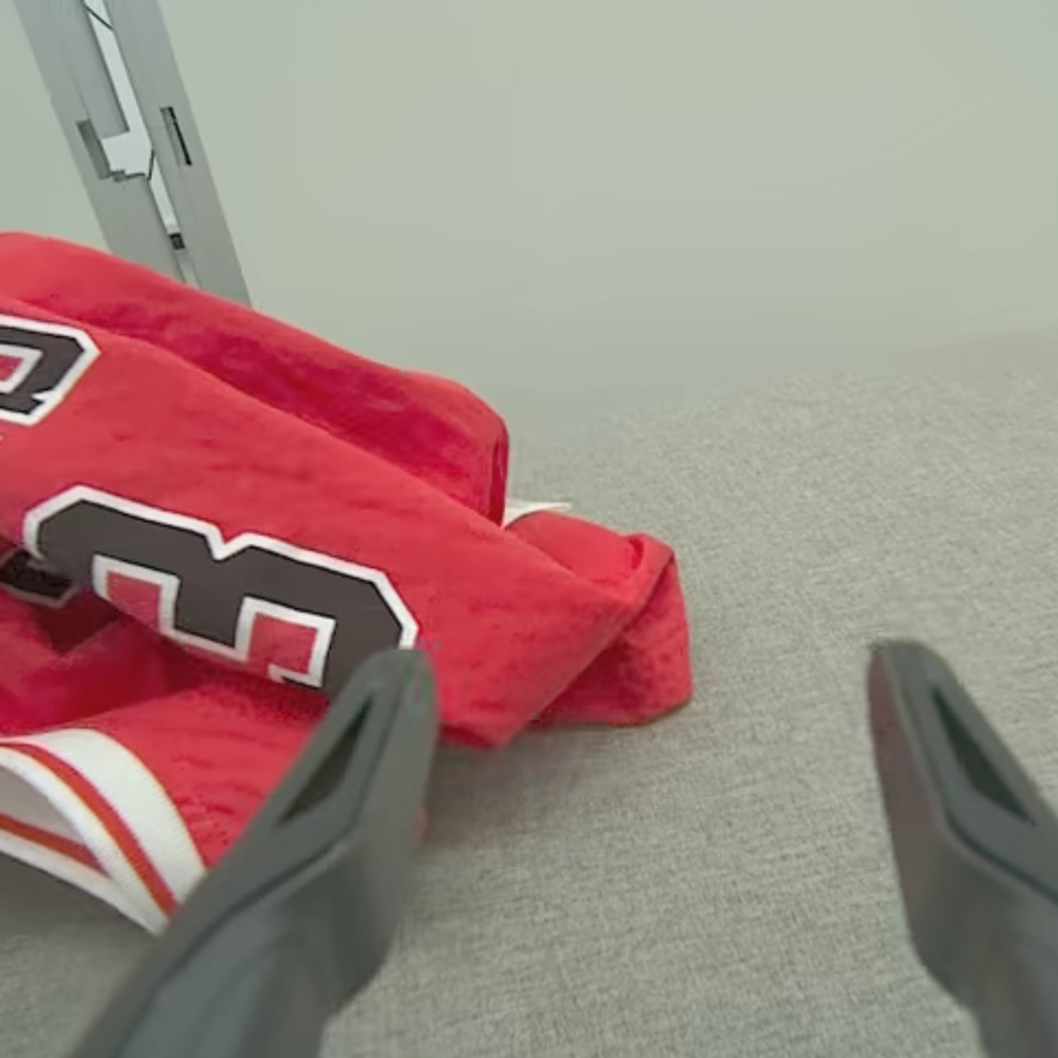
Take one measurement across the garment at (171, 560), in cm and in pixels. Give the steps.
Actual size ≈ 13.5 cm
Opposite edges: (90, 892), (235, 306)
Size in the image = √((235 − 90)² + (892 − 306)²) = 604 px
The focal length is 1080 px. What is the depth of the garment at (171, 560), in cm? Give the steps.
Distance from the camera = focal length × actual size / size in the image = 1080 × 13.5 / 604 = 24.1 cm
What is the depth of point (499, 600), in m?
0.24
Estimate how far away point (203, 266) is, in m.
0.72
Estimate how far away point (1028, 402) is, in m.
0.45
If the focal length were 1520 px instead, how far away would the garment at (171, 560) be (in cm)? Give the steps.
Distance from the camera = focal length × actual size / size in the image = 1520 × 13.5 / 604 = 34.0 cm
